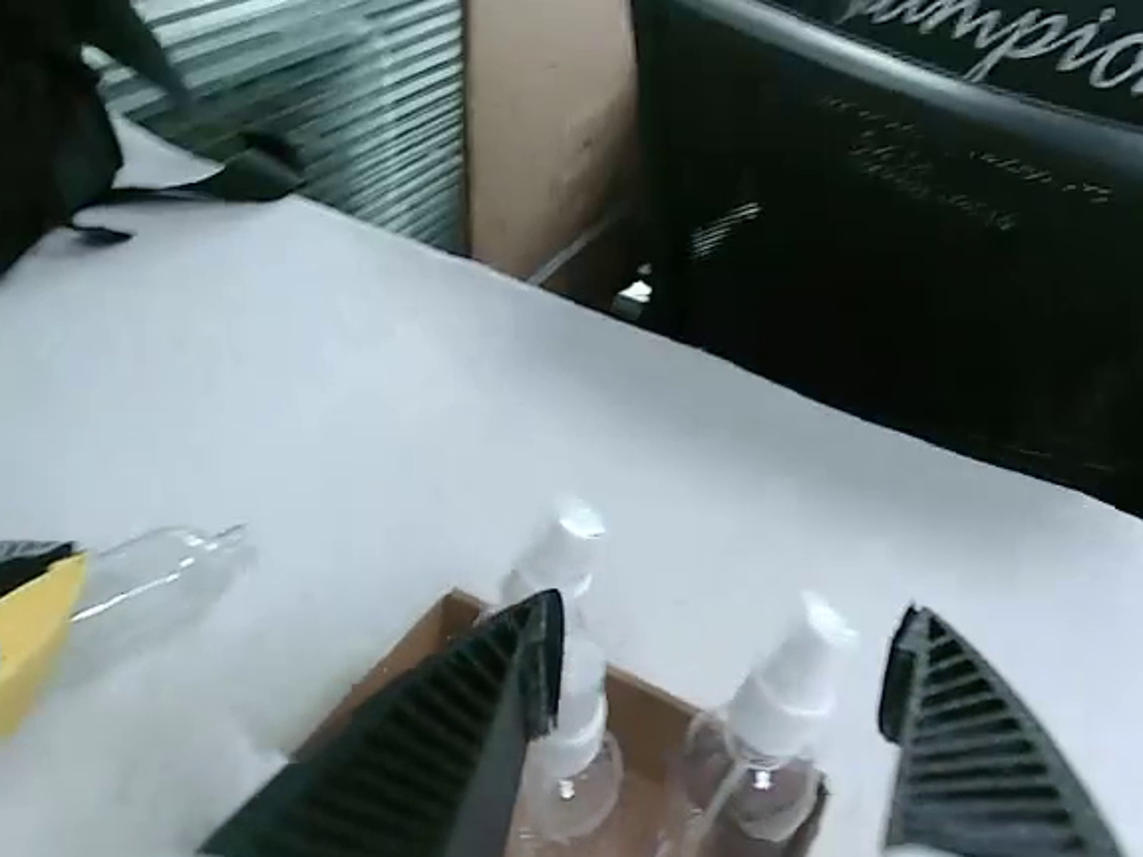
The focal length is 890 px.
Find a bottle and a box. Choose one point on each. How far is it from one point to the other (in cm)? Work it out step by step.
Bottle: pixel (746, 780), depth ≈ 24.9 cm
Box: pixel (649, 720), depth ≈ 33.0 cm
Offset across the image ≈ 2.5 cm
Depth offset = 33.0 - 24.9 = 8.1 cm
Distance = √(offset across the image² + depth offset²) = √(2.5² + 8.1²) = 8.5 cm
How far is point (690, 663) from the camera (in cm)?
38.4
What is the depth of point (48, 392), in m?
0.461
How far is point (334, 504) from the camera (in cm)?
42.4
